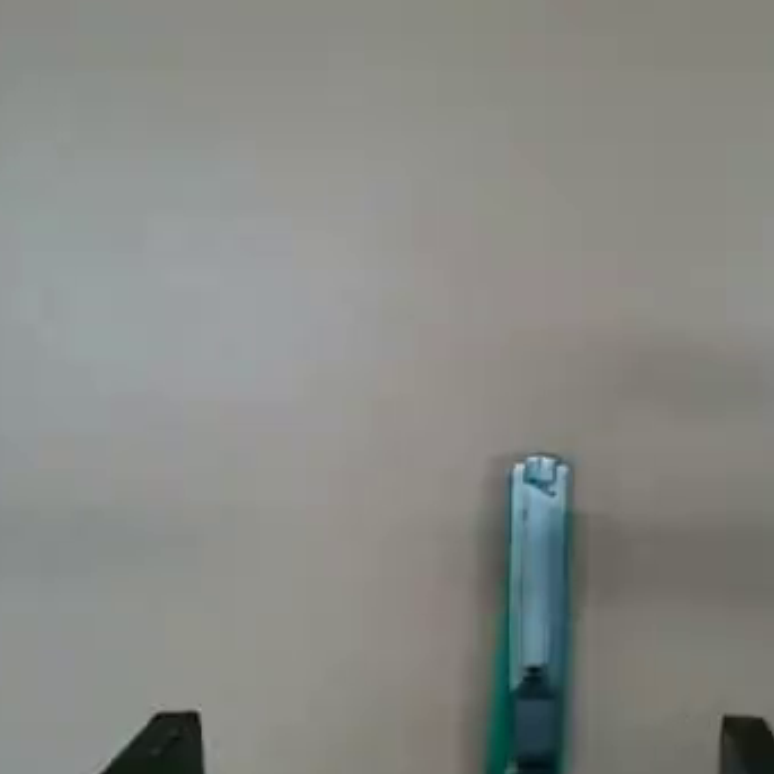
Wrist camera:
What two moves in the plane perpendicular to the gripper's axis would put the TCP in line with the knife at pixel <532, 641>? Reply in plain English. Shift 0.5 inches to the right and 2.5 inches down.
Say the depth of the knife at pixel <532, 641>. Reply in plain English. It's about 15.2 inches away.
